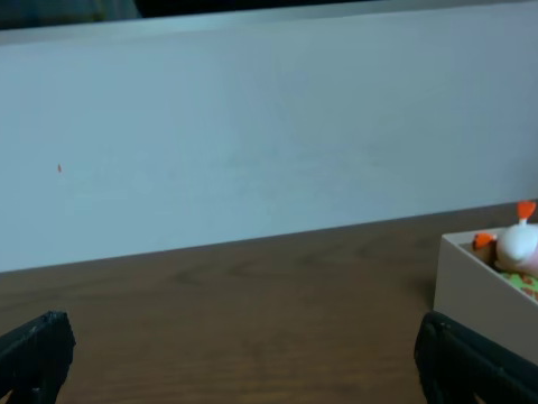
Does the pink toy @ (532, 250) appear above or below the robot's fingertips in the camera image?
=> Above.
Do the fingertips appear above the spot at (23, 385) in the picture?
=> Yes.
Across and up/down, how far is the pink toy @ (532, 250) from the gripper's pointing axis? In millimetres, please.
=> Right by 288 millimetres, then down by 125 millimetres.
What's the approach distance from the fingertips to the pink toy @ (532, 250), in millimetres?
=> 226 millimetres.
